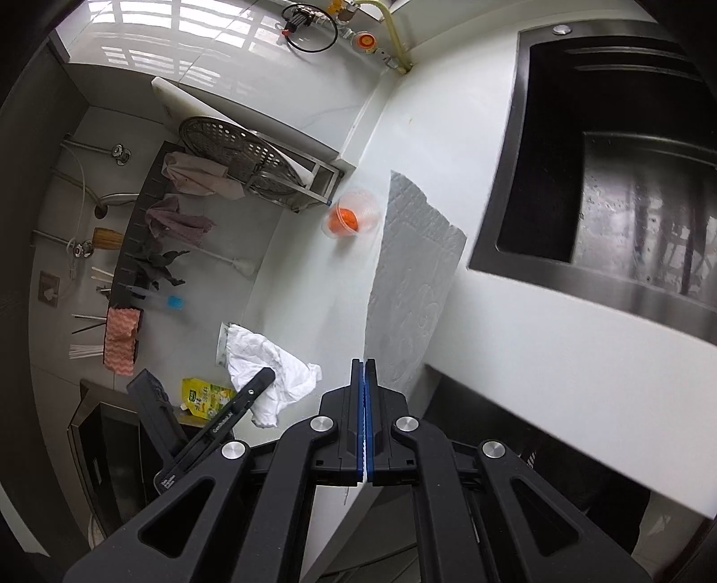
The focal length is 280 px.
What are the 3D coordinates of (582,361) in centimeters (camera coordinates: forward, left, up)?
(12.6, -13.7, -3.4)

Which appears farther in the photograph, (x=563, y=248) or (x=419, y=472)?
(x=563, y=248)

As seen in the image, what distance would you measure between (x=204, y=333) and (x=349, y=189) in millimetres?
541

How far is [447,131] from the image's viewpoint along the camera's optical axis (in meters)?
0.297

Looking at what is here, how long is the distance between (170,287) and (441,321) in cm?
65.4

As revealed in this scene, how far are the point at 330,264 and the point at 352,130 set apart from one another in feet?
0.945

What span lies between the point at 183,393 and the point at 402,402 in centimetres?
81.9

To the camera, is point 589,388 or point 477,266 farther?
point 477,266

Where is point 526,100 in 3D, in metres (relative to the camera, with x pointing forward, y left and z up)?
(0.197, -0.182, 0.225)

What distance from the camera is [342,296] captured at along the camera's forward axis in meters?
0.385

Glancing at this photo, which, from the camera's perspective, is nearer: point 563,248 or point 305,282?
point 563,248

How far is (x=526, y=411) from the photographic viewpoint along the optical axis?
148 mm

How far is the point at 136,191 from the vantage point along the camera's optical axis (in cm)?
47.0

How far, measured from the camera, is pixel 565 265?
0.151m

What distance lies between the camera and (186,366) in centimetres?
66.5

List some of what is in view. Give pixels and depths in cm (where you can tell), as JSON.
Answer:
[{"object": "cup", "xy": [354, 215], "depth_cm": 42.9}, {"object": "towel", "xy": [412, 287]}, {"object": "sink", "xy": [628, 180]}, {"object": "crumpled tissue", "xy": [290, 380]}]

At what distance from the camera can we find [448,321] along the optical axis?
8.94 inches

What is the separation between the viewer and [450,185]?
0.269 metres
